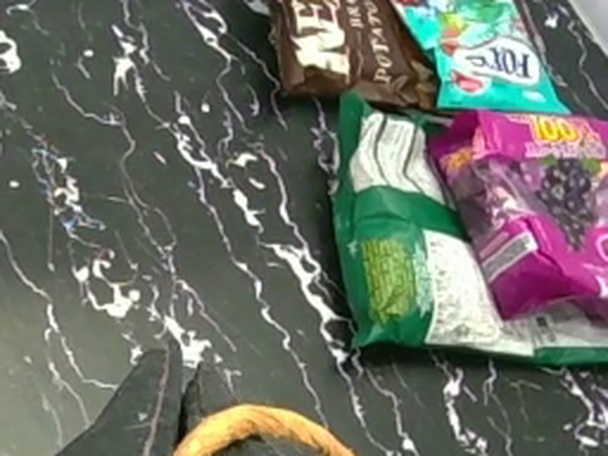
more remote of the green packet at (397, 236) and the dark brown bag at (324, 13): The dark brown bag.
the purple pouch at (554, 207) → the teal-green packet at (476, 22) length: 0.195 metres.
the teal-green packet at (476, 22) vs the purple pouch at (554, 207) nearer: The purple pouch.
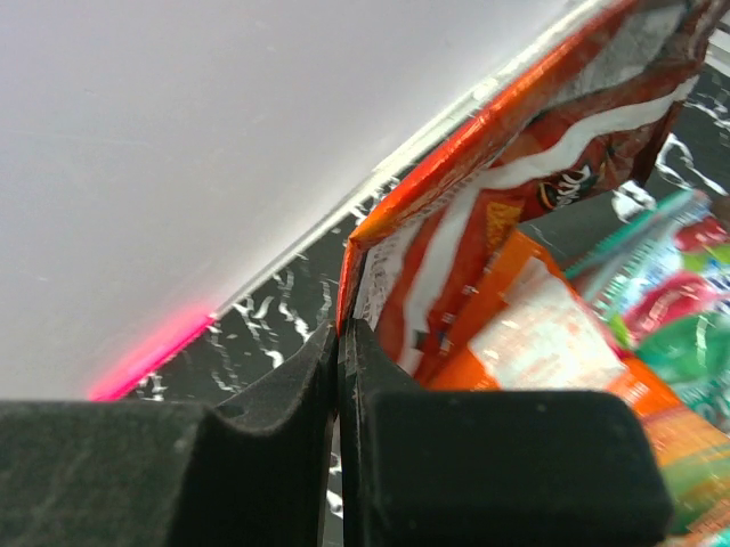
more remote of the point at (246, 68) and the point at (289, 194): The point at (289, 194).
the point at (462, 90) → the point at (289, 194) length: 0.170 metres.
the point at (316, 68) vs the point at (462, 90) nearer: The point at (316, 68).
